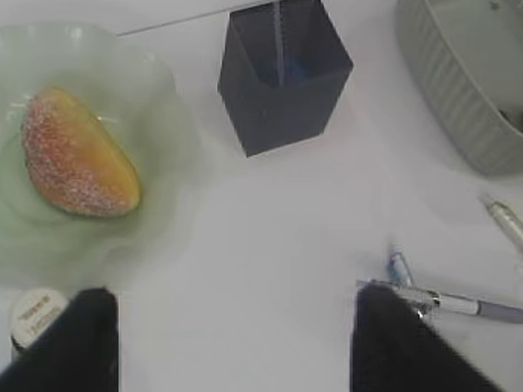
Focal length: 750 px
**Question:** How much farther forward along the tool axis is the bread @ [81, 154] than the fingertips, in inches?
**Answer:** 15.7

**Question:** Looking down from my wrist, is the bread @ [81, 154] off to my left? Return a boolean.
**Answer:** True

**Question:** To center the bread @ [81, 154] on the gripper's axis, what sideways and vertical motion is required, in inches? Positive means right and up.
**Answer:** (-4.2, -5.0)

